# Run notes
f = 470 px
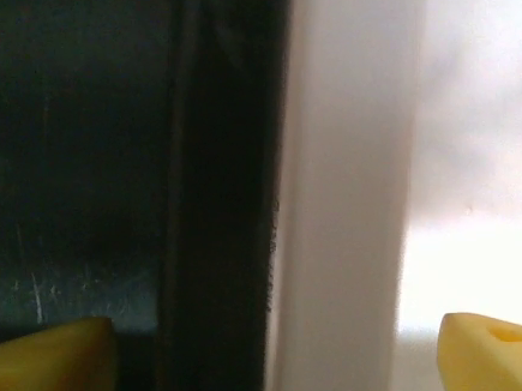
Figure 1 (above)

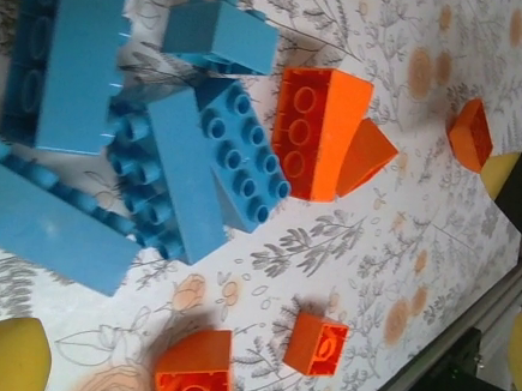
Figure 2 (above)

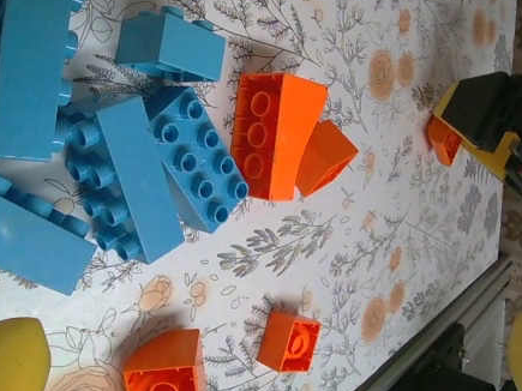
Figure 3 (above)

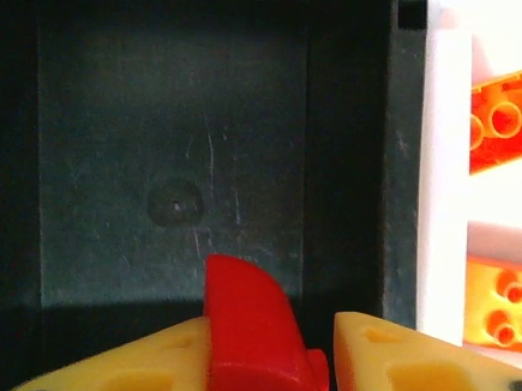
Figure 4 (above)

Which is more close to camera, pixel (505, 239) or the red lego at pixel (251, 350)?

the red lego at pixel (251, 350)

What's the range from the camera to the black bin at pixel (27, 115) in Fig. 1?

approximately 10.8 cm

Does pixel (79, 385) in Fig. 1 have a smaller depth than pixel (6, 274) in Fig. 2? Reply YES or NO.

YES

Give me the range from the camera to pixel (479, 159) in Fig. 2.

approximately 39.5 cm

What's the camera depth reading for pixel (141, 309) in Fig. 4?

approximately 18.0 cm

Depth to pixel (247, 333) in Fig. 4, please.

approximately 7.7 cm

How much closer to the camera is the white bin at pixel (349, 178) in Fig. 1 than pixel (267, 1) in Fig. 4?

4.9 cm

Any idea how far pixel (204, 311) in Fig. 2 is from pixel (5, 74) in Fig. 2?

approximately 13.7 cm

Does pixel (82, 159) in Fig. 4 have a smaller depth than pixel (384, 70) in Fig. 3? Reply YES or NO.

YES

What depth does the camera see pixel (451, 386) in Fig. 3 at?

approximately 45.6 cm

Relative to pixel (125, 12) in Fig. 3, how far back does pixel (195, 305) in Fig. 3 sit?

approximately 5.6 cm

